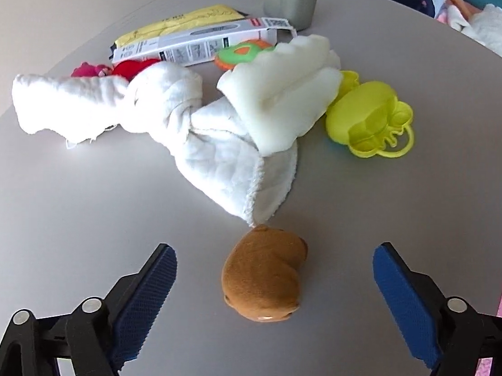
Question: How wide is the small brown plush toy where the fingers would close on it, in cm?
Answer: 3.4

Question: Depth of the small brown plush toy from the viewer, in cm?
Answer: 10.9

